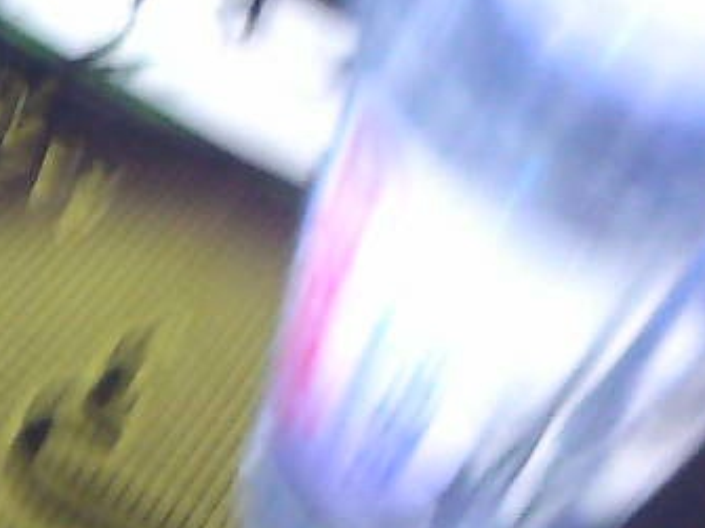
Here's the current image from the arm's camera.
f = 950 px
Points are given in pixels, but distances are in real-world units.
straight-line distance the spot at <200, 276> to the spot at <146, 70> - 7 cm
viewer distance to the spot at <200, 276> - 25 cm
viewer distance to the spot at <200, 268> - 25 cm
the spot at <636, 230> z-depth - 8 cm
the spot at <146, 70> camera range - 28 cm
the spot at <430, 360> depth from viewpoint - 10 cm
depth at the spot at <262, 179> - 27 cm
